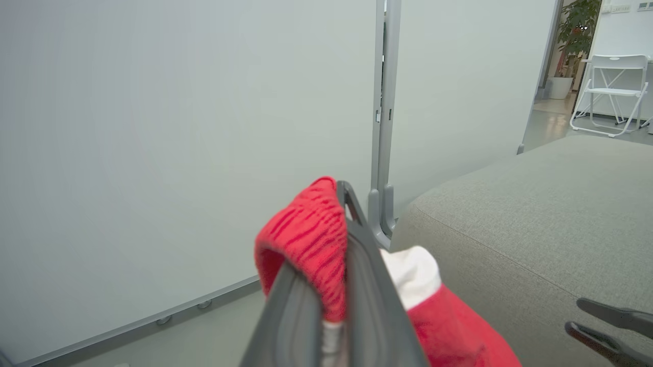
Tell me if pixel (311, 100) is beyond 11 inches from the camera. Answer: Yes.
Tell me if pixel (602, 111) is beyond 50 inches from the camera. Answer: Yes.
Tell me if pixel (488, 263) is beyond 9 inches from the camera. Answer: Yes.
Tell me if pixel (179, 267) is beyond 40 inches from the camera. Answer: No.
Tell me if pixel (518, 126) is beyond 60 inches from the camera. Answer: No.
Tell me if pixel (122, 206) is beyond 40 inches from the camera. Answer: No.
